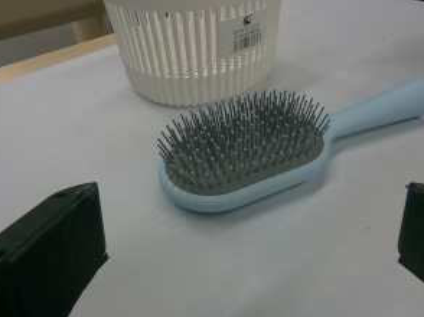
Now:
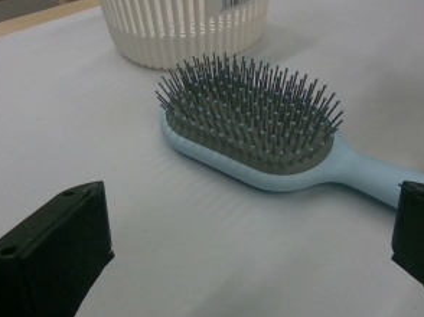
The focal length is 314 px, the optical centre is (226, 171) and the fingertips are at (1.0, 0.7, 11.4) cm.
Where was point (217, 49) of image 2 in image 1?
[228, 88]
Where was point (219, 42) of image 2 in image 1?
[230, 80]
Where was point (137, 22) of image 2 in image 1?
[152, 61]
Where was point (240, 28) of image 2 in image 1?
[249, 67]
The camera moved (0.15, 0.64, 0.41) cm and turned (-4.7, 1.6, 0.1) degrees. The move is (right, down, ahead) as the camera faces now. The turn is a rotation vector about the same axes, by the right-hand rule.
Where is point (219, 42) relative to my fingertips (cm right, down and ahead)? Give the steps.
Same point in image 1: (230, 80)
Lens distortion: small
Without the rotation = (230, 80) rotated by (4.7, -1.6, -0.1) degrees = (221, 51)
Disparity in y = 51 - 42 = 9 px, too small to triangulate
Depth ~ 25.3 cm
Right of the camera = (x - centre x) * depth / focal length = (219 - 226) * 25.3 / 314 = -0.6 cm
Down from the camera = (y - centre y) * depth / focal length = (42 - 171) * 25.3 / 314 = -10.4 cm
Offset = (right, down, depth) - fingertips = (-0.6, -10.4, 25.3) - (1.0, 0.7, 11.4) = (-1.6, -11.1, 13.9) cm
Between the fingers? no
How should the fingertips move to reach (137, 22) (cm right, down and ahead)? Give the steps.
Same point in image 1: (152, 61)
Lens distortion: small
Without the rotation = (152, 61) rotated by (4.7, -1.6, -0.1) degrees = (140, 30)
Disparity in y = 30 - 22 = 8 px, too small to triangulate
Depth ~ 23.9 cm
Right of the camera ~ -6.8 cm
Down from the camera ~ -11.5 cm
Offset = (right, down, depth) - fingertips = (-6.8, -11.5, 23.9) - (1.0, 0.7, 11.4) = (-7.8, -12.2, 12.5) cm
Between the fingers? no
